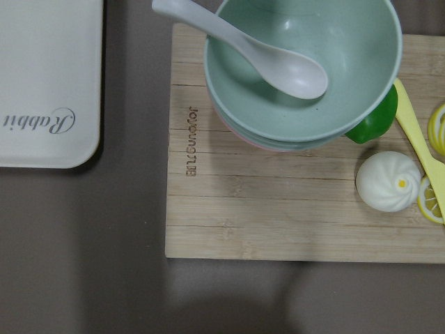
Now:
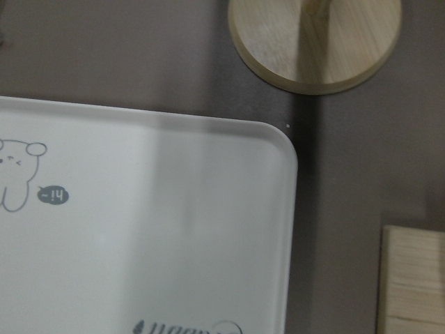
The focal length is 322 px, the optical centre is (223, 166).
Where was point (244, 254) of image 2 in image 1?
[71, 58]
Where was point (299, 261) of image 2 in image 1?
[113, 59]
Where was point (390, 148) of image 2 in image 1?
out of view
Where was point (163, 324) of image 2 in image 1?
[14, 116]
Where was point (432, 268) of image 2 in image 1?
[201, 48]
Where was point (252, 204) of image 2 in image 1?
[74, 20]
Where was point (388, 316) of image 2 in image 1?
[172, 85]
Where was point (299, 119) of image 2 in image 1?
out of view
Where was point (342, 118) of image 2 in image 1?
out of view
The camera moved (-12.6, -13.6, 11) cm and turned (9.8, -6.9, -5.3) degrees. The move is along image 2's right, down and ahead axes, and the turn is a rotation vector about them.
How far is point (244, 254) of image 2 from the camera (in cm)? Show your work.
Same point in image 1: (71, 58)
Lens distortion: small
With the camera's turn undone = (71, 58) rotated by (-9.8, 6.9, 5.3) degrees = (128, 109)
Parallax in y = 109 - 254 = -145 px
Pixels from centre = 109 - 166 = -57 px
Depth = (focal length * move down - pixels from centre * move ahead) / parallax = (322 * (-13.6) - (-57) * 11) / (-145) = (-4379.2 - (-627)) / (-145) = -3752.2 / (-145) = 25.9 cm
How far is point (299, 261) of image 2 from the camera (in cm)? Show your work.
Same point in image 1: (113, 59)
Lens distortion: small
With the camera's turn undone = (113, 59) rotated by (-9.8, 6.9, 5.3) degrees = (165, 113)
Parallax in y = 113 - 261 = -148 px
Pixels from centre = 113 - 166 = -53 px
Depth = (focal length * move down - pixels from centre * move ahead) / parallax = (322 * (-13.6) - (-53) * 11) / (-148) = (-4379.2 - (-583)) / (-148) = -3796.2 / (-148) = 25.6 cm
